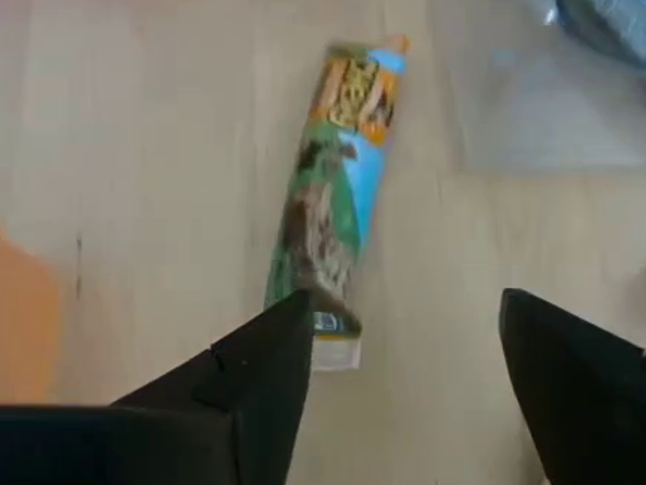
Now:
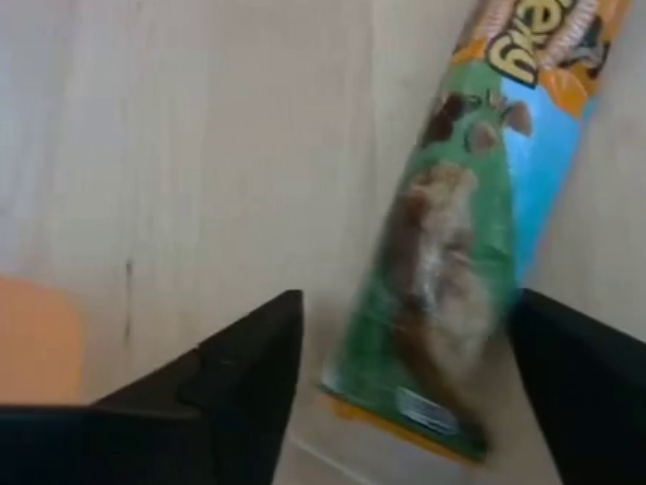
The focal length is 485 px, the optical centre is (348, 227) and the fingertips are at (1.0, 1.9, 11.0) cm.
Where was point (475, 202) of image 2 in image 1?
[332, 201]
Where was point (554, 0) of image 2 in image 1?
[360, 85]
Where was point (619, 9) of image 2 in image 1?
[394, 87]
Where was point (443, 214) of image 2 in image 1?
[317, 209]
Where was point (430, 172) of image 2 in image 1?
[306, 187]
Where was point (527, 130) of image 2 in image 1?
[355, 158]
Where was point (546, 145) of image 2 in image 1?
[366, 166]
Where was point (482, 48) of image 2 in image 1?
[325, 113]
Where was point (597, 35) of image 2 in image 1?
[385, 102]
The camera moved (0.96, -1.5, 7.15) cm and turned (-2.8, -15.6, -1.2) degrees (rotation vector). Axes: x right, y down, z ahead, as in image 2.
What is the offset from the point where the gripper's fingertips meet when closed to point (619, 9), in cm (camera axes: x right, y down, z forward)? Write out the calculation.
In image 1: (394, 87)
Lens distortion: small
Without the rotation = (394, 87) rotated by (2.8, 15.6, 1.2) degrees = (540, 53)
Parallax in x = 540 − 619 = -79 px
Pixels from centre = 540 − 348 = 192 px
Depth = (focal length × move right − pixels from centre × move ahead) ÷ parallax = (485 × 0.96 − 192 × 7.15) ÷ (-79) = (465.6 − 1372.8) ÷ (-79) = -907.2 ÷ (-79) = 11.5 cm
Right of the camera ≈ 6.6 cm
Down from the camera ≈ -5.2 cm
Offset = (right, down, depth) − fingertips = (6.6, -5.2, 11.5) − (1.0, 1.9, 11.0) = (5.6, -7.1, 0.5) cm
Would closing now pinch that exact spot? no
